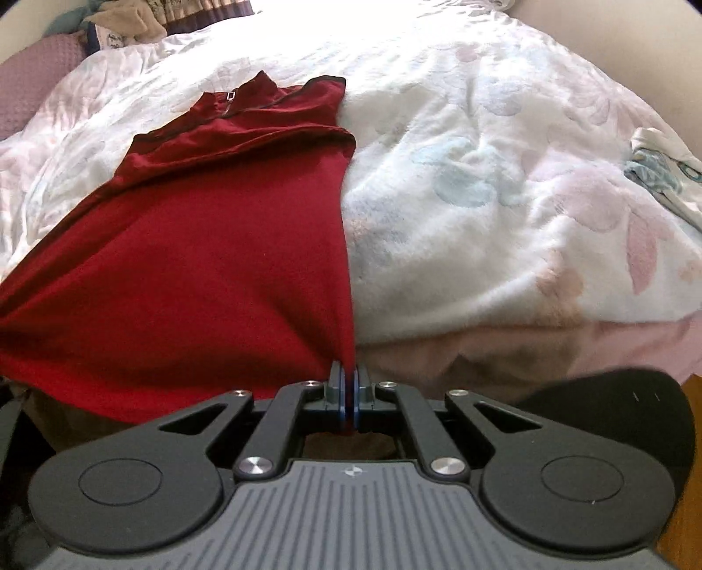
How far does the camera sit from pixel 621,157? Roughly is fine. It's 37 cm away.
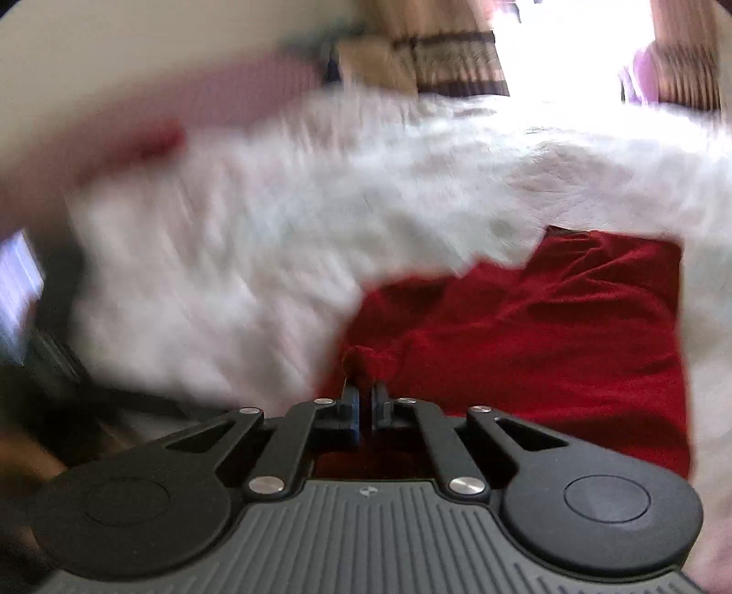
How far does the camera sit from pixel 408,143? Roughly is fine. It's 89 cm away.
